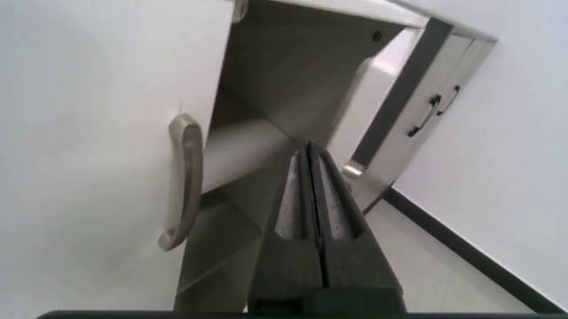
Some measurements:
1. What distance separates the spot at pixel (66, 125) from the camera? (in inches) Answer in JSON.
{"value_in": 4.5}
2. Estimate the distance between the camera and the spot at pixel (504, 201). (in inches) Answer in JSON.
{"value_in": 40.6}
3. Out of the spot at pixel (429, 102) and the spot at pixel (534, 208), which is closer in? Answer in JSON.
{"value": "spot at pixel (429, 102)"}
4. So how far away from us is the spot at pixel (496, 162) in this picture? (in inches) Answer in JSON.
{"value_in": 39.8}
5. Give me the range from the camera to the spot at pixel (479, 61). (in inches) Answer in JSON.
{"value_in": 34.7}
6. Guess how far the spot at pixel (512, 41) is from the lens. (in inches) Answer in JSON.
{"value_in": 34.5}
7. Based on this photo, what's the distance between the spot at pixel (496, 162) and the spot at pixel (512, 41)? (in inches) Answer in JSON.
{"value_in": 15.7}
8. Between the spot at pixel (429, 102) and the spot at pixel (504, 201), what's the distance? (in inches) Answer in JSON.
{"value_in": 25.4}
